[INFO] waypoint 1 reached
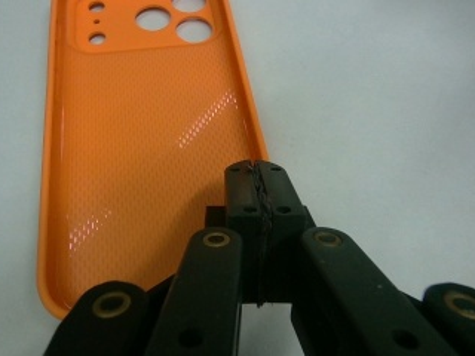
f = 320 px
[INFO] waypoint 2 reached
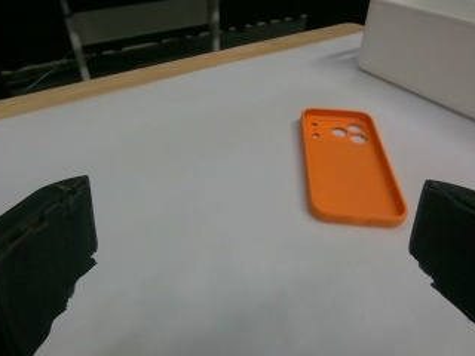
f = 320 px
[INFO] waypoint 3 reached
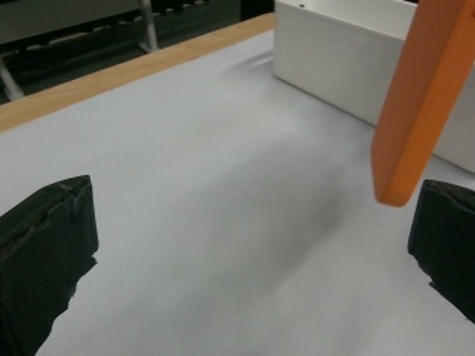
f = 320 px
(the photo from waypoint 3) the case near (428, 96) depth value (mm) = 126
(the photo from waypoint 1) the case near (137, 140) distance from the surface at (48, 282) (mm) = 56
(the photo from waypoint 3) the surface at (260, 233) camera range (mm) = 253
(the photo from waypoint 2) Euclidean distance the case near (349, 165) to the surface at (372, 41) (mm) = 225
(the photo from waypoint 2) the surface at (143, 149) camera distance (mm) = 317
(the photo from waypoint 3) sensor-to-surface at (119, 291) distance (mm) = 216
